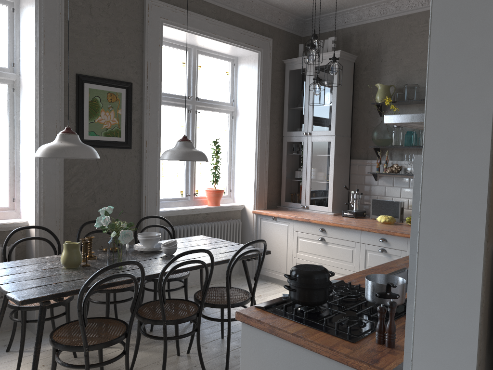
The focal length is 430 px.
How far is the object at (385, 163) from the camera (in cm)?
484.3
